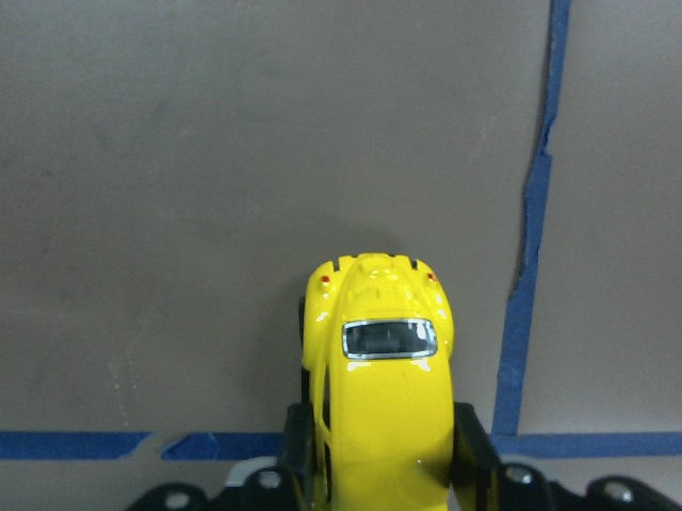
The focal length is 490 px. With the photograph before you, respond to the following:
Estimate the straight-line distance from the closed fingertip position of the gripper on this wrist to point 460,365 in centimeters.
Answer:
3.8

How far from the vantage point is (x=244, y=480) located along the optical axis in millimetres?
112

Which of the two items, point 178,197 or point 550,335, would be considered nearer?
point 178,197

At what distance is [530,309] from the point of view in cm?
17.4

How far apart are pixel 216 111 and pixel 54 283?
7.4 centimetres

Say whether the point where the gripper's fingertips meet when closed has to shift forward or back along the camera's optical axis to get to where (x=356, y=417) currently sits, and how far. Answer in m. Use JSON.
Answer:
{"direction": "back", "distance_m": 0.028}

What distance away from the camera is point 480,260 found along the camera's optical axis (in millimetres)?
170

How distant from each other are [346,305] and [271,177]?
49mm

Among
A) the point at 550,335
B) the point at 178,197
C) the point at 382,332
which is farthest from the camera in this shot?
the point at 550,335

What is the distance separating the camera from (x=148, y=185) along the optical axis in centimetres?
15.4

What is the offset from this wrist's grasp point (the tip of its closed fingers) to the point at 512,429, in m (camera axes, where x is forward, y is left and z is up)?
(0.019, -0.049, -0.005)

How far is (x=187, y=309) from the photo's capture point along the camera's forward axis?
0.160 m

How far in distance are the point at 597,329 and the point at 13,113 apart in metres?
0.206

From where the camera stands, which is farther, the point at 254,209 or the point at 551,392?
the point at 551,392

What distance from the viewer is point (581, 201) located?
0.172 m

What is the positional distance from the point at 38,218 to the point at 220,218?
2.15 inches

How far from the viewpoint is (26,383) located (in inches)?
6.15

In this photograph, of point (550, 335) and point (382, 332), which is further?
point (550, 335)

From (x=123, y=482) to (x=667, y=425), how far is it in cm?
19.9

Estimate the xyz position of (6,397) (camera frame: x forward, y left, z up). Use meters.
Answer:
(0.156, 0.109, -0.046)

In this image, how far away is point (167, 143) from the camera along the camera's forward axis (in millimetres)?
153

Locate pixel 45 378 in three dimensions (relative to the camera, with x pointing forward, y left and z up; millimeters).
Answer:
(157, 97, -40)

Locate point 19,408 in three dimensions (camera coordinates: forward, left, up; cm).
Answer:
(15.7, 10.5, -5.0)

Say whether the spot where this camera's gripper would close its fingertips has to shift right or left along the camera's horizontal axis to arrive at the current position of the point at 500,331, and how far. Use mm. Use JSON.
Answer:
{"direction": "right", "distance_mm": 43}

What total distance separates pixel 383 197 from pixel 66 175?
99 millimetres

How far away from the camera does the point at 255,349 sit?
6.46 inches

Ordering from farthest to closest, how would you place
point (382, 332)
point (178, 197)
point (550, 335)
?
point (550, 335)
point (178, 197)
point (382, 332)
